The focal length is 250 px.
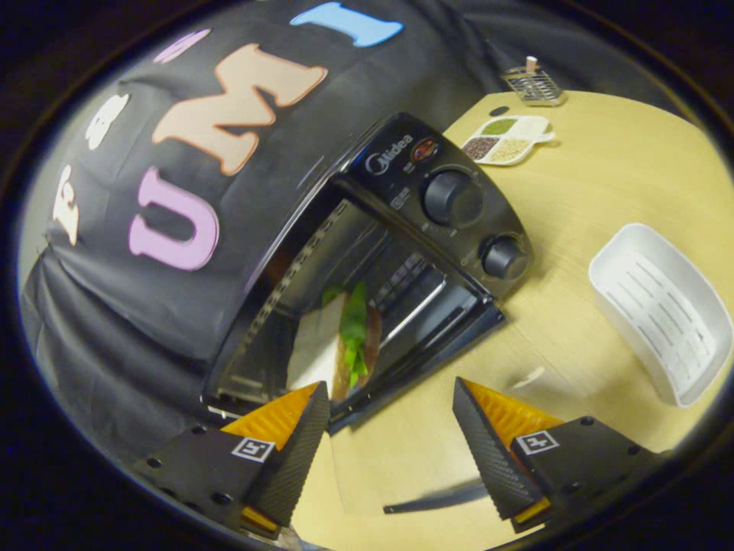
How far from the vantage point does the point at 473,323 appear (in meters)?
0.20

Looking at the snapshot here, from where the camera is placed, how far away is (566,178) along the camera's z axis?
0.21 meters

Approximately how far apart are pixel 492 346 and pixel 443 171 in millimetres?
181

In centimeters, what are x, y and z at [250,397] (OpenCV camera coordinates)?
(-13.7, 15.5, 23.1)

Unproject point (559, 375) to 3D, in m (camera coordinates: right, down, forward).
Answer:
(0.155, 0.093, 0.144)

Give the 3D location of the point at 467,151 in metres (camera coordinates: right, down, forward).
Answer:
(0.175, -0.261, 0.378)

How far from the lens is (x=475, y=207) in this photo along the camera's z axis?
0.14 m

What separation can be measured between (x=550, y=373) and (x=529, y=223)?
7.27 inches

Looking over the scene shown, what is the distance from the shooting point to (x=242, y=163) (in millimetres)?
508

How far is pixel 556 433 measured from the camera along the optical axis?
0.05m

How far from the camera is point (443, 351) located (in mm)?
217

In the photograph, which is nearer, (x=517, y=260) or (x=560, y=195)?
(x=517, y=260)

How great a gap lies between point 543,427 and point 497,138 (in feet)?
1.51

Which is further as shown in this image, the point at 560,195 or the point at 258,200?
the point at 258,200

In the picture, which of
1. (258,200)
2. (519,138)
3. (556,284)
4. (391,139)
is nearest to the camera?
(391,139)

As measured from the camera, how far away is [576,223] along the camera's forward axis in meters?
0.19

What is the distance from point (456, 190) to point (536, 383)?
18.5 centimetres

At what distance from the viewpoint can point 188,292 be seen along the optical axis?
0.66 m

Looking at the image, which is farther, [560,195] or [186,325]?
[186,325]

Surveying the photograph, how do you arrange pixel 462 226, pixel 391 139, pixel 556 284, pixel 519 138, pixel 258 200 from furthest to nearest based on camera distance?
1. pixel 258 200
2. pixel 519 138
3. pixel 556 284
4. pixel 462 226
5. pixel 391 139

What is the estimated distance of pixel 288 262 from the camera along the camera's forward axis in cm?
15.5

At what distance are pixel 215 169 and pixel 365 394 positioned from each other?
646 mm

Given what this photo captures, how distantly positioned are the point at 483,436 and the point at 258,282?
6.38 inches
